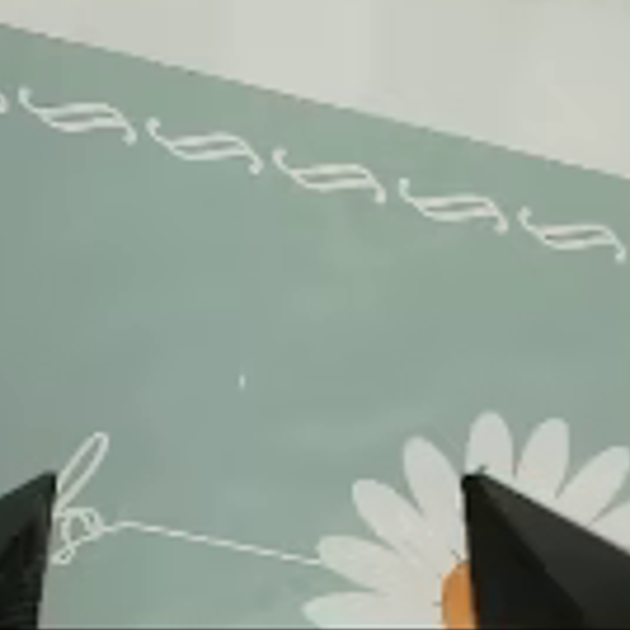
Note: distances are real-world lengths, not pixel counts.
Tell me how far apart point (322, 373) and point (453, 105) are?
87mm

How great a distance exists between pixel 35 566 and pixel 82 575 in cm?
16.3

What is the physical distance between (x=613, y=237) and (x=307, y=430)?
107 mm

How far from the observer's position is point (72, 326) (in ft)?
1.024

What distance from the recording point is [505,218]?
0.316 meters

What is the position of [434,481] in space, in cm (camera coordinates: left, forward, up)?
(-3.7, 33.6, -5.1)

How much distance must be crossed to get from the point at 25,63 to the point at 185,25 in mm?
45

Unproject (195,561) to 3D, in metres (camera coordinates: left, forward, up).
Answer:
(0.038, 0.337, -0.077)

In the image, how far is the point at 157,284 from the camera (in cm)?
31.2

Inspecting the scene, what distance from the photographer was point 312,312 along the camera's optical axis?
31.8 centimetres

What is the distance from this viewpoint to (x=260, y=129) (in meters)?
0.302

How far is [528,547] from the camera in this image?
0.166 m

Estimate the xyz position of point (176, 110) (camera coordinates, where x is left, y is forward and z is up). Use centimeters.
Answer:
(3.9, 29.9, 5.7)

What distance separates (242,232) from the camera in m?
0.310

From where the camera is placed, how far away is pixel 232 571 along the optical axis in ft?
1.112

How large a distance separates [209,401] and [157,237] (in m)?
0.053

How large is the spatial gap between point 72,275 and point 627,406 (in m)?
0.172

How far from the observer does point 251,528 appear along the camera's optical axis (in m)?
0.334
